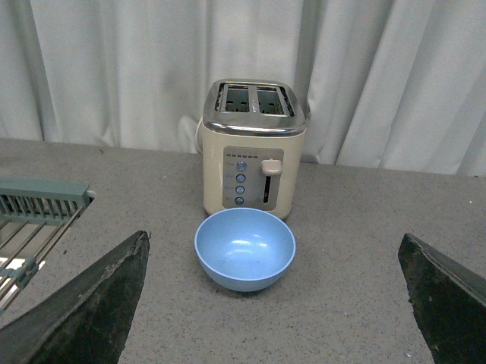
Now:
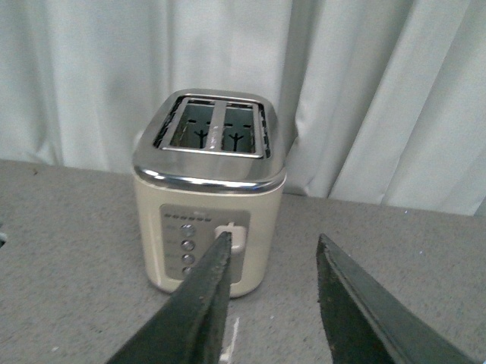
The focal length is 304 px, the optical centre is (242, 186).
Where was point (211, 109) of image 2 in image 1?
[245, 91]
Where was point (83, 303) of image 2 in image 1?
[162, 230]
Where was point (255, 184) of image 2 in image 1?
[286, 130]
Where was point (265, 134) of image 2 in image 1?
[288, 105]
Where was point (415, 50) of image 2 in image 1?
[395, 41]
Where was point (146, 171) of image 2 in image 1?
[213, 123]
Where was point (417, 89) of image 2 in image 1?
[399, 70]
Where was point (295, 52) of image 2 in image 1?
[305, 48]
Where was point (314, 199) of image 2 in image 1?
[324, 165]
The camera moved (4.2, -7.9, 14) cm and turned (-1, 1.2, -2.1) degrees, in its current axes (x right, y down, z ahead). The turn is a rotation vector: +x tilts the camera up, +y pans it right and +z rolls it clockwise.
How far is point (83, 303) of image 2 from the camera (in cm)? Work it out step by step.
Match in image 1: (162, 230)
Lens distortion: small
With the camera's turn undone = (162, 230) rotated by (1, -1.2, 2.1) degrees = (154, 222)
Parallax in y = 222 - 303 = -81 px
Pixels from centre = 222 - 186 = 36 px
Depth = (focal length * move down - pixels from centre * move ahead) / parallax = (304 * (-7.9) - 36 * 14) / (-81) = (-2401.6 - 504) / (-81) = -2905.6 / (-81) = 35.9 cm
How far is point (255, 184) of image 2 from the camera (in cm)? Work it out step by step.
Match in image 1: (286, 130)
Lens distortion: small
With the camera's turn undone = (286, 130) rotated by (1, -1.2, 2.1) degrees = (282, 126)
Parallax in y = 126 - 184 = -58 px
Pixels from centre = 126 - 186 = -60 px
Depth = (focal length * move down - pixels from centre * move ahead) / parallax = (304 * (-7.9) - (-60) * 14) / (-58) = (-2401.6 - (-840)) / (-58) = -1561.6 / (-58) = 26.9 cm
